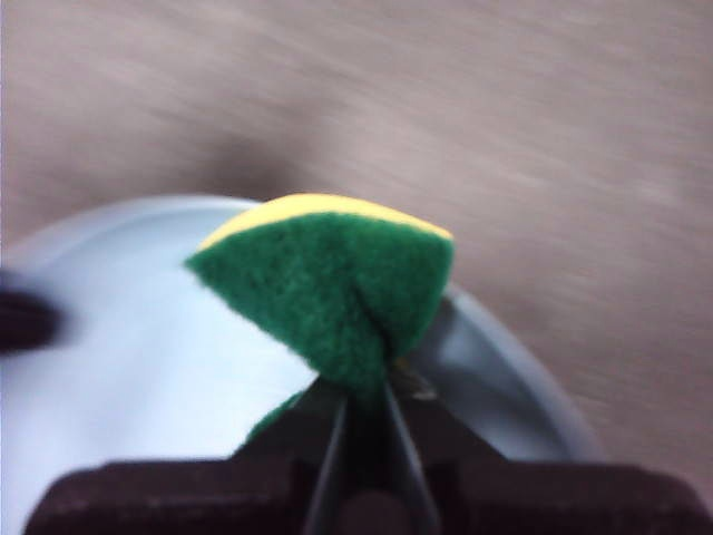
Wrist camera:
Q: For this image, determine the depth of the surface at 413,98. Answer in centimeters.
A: Maybe 33.5 centimeters.
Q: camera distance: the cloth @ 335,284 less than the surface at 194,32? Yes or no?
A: Yes.
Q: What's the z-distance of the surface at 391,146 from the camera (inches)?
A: Maybe 12.7 inches.
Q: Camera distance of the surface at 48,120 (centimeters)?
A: Somewhere near 34.7 centimeters.
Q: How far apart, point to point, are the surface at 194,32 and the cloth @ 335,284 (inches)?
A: Estimated: 13.2 inches.
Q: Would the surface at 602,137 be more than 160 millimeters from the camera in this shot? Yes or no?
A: Yes.
